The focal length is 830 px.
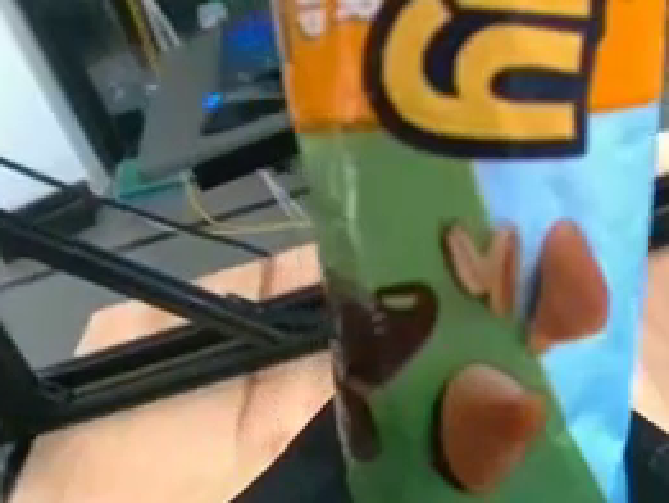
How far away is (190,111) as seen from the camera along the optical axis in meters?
1.16

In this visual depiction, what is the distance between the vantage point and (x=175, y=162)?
3.293 ft

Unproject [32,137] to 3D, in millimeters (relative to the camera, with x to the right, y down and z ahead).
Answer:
(-1279, -488, 3577)

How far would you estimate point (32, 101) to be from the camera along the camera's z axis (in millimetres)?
3549

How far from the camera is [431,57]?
54 mm

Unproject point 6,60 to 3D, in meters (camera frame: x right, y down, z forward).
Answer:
(-1.342, -0.787, 3.447)

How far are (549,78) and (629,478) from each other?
0.110 ft

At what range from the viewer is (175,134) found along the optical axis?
1098mm

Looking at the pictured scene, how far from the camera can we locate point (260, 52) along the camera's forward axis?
120.2 cm

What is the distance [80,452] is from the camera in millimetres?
667

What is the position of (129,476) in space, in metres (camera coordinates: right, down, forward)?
(-0.148, 0.163, 0.618)

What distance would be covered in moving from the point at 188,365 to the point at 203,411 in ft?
0.18

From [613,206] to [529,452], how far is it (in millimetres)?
18

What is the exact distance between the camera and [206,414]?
0.65m

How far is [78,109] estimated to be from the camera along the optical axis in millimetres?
3726

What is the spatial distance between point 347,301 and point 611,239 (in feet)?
0.06
